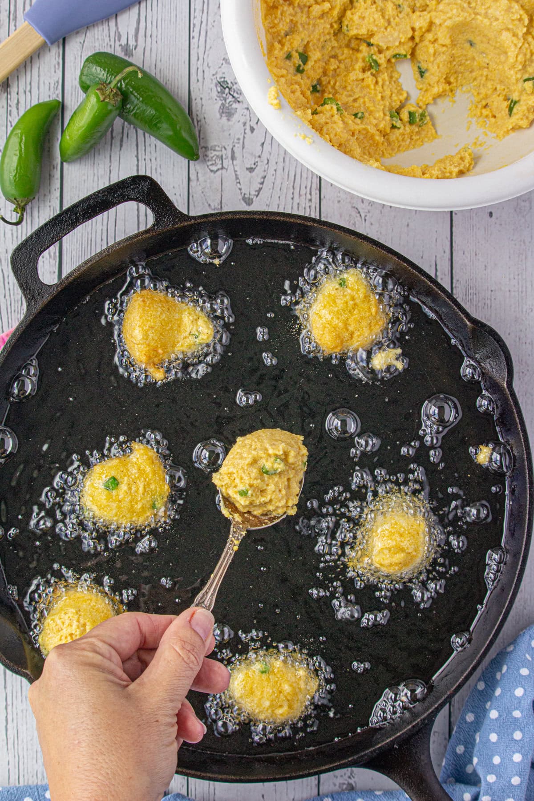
Operator: How much jaw opening does the hushpuppy batter ball at 264,472 require? Reply in plain English.
Robot: Around 0.05 m across.
Operator: What's the actual width across the green jalapeno pepper at 145,103? Reply in plain English.
Robot: 0.03 m wide.
Operator: How far are the metal spoon at 233,544 and the green jalapeno pepper at 145,103 from each other? Reply in plain English.
Robot: 0.25 m or so.
Operator: Need the skillet handle at 80,217's length. Reply in plain English.
Robot: It's 0.09 m long.
Operator: real length of the green jalapeno pepper at 145,103? Reply in plain English.
Robot: 0.08 m, roughly.
Operator: What's the depth of the metal spoon in this frame? Reply in plain English.
Robot: 0.54 m or so.
